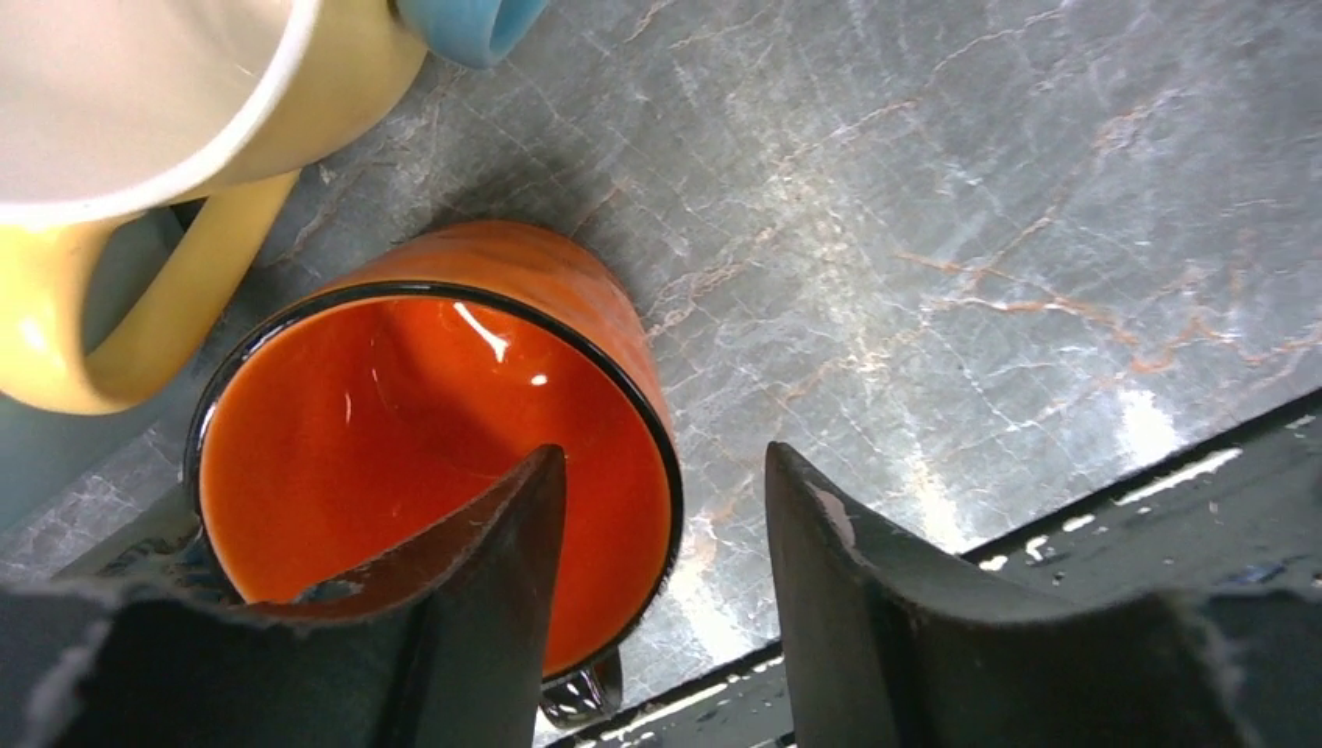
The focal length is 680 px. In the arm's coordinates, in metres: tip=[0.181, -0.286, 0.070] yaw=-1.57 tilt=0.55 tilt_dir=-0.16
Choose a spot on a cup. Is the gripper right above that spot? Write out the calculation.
Cup: at (460, 357)
Going straight down, the gripper lands at: (662, 460)
Offset right in the picture: about -0.054 m
Offset up in the picture: about 0.007 m
Picture right, in the arm's axes = (cos(yaw), sin(yaw)) = (cos(-1.57), sin(-1.57)) = (0.001, -1.000)
Picture up, in the arm's axes = (-sin(yaw), cos(yaw)) = (1.000, 0.001)
Move = offset right * picture right + offset up * picture up = -0.054 * (0.001, -1.000) + 0.007 * (1.000, 0.001) = (0.007, 0.054) m
Goal = tip + move = (0.181, -0.286) + (0.007, 0.054) = (0.188, -0.232) m
Length of the move = sqrt(0.007^2 + 0.054^2) = 0.054 m
Lined up (within 0.02 m)? 0.054 >= 0.02, so no
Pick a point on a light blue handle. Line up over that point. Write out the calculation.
Light blue handle: at (470, 30)
Going straight down, the gripper lands at: (662, 460)
Offset right in the picture: about -0.029 m
Offset up in the picture: about 0.083 m
Picture right, in the arm's axes = (cos(yaw), sin(yaw)) = (cos(-1.57), sin(-1.57)) = (0.001, -1.000)
Picture up, in the arm's axes = (-sin(yaw), cos(yaw)) = (1.000, 0.001)
Move = offset right * picture right + offset up * picture up = -0.029 * (0.001, -1.000) + 0.083 * (1.000, 0.001) = (0.083, 0.029) m
Goal = tip + move = (0.181, -0.286) + (0.083, 0.029) = (0.264, -0.257) m
Length of the move = sqrt(0.083^2 + 0.029^2) = 0.088 m
Lined up already (within 0.02 m)? 0.088 >= 0.02, so no
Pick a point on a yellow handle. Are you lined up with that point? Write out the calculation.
Yellow handle: at (56, 377)
Going straight down, the gripper lands at: (662, 460)
Offset right in the picture: about -0.091 m
Offset up in the picture: about 0.036 m
Picture right, in the arm's axes = (cos(yaw), sin(yaw)) = (cos(-1.57), sin(-1.57)) = (0.001, -1.000)
Picture up, in the arm's axes = (-sin(yaw), cos(yaw)) = (1.000, 0.001)
Move = offset right * picture right + offset up * picture up = -0.091 * (0.001, -1.000) + 0.036 * (1.000, 0.001) = (0.036, 0.091) m
Goal = tip + move = (0.181, -0.286) + (0.036, 0.091) = (0.217, -0.195) m
Length of the move = sqrt(0.036^2 + 0.091^2) = 0.098 m
Lined up (within 0.02 m)? 0.098 >= 0.02, so no
